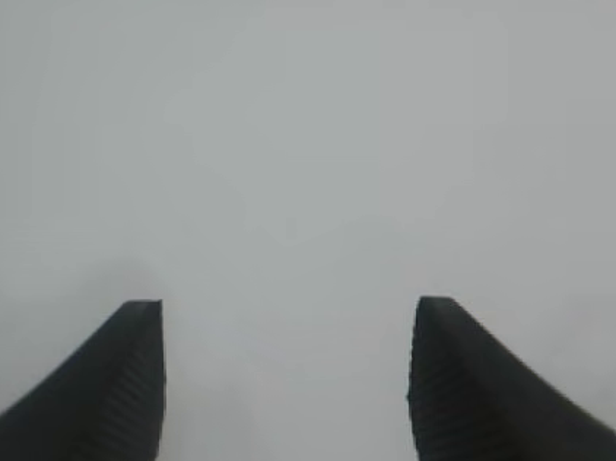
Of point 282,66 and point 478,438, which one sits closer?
point 478,438

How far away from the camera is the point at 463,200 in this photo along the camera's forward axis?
29.2 cm

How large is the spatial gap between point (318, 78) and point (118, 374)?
26.1 centimetres

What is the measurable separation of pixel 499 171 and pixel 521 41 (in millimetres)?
98

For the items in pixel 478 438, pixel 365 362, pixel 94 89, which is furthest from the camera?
pixel 94 89

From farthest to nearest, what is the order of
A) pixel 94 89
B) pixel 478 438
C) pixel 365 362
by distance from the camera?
1. pixel 94 89
2. pixel 365 362
3. pixel 478 438

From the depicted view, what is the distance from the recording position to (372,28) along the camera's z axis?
37.0cm

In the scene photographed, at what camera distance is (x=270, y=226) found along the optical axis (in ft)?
0.911

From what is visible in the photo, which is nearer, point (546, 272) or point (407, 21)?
point (546, 272)

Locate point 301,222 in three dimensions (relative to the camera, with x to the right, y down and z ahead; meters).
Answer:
(-0.002, -0.003, 0.280)

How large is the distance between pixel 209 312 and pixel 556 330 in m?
0.114

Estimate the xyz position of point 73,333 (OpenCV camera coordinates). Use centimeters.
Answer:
(-7.5, 3.3, 24.4)

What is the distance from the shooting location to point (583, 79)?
0.350m

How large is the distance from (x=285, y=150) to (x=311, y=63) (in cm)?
6.3

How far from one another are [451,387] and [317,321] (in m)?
0.150

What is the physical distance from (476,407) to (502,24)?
1.061ft

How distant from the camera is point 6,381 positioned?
0.232 m

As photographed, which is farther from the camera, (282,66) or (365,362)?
(282,66)

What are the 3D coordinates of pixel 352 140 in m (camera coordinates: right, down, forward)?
(0.019, -0.037, 0.313)

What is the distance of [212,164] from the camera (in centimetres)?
29.8

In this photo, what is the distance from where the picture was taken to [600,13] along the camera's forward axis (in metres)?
0.391

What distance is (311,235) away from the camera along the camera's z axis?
276 mm

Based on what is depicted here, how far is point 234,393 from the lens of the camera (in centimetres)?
23.1
